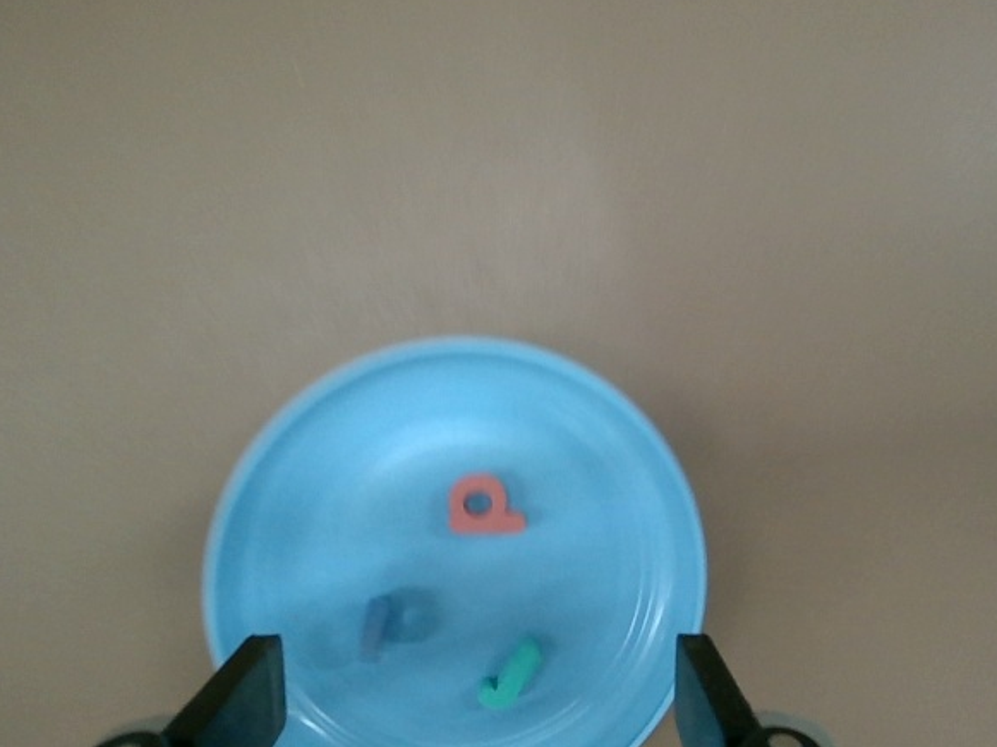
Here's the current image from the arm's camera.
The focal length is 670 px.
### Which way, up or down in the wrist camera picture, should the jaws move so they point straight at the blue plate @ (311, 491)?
up

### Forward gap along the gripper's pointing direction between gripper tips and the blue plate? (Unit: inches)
4 inches

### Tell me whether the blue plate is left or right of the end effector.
left

